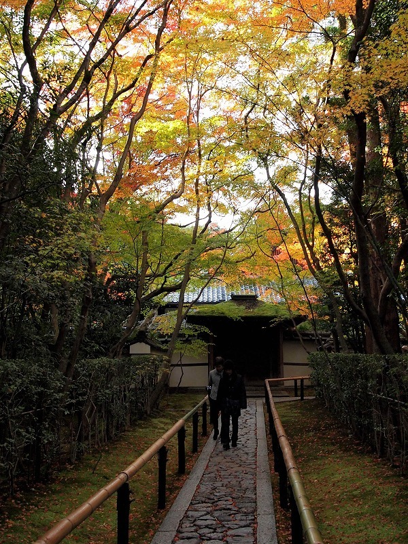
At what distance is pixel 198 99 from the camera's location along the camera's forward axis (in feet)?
43.7

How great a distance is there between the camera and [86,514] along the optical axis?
143 inches

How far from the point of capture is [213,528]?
17.4ft

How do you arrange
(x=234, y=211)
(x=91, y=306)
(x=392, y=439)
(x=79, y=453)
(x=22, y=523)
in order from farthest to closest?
1. (x=234, y=211)
2. (x=91, y=306)
3. (x=79, y=453)
4. (x=392, y=439)
5. (x=22, y=523)

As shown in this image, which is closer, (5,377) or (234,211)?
(5,377)

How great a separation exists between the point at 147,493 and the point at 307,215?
904cm

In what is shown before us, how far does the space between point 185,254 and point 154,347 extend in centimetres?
920

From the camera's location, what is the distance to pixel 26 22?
292 inches

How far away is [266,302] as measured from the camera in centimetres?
2191

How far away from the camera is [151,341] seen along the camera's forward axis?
19.2m

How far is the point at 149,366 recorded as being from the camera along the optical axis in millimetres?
13648

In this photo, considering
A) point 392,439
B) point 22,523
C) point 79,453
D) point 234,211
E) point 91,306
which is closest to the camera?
point 22,523

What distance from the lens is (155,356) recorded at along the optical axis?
44.9ft

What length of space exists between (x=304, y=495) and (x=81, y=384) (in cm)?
578

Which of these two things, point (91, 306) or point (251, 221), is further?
point (251, 221)

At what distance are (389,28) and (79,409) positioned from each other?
7.96 metres

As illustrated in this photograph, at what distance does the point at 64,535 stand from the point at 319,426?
976 cm

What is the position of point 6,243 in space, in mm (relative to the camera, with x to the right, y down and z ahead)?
(-2798, -400, 7223)

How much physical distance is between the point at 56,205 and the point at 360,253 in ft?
15.0

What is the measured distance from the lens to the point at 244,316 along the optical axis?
814 inches

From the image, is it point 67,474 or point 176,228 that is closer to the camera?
point 67,474

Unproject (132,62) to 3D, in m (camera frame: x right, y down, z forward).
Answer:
(-1.48, -4.32, 10.53)

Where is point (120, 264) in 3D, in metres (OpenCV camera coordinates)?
(-2.23, -0.21, 13.64)
